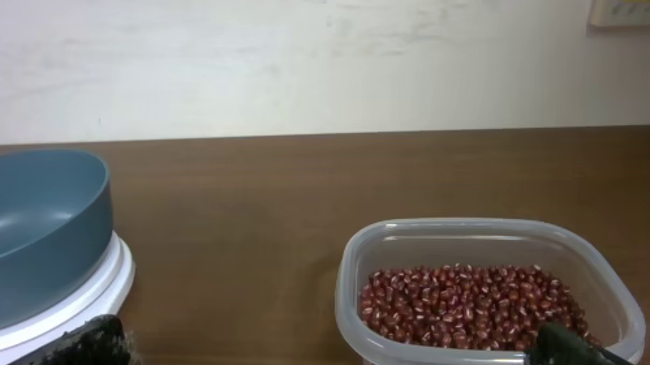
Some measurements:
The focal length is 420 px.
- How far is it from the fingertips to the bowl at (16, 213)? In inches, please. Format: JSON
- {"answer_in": 15.0}
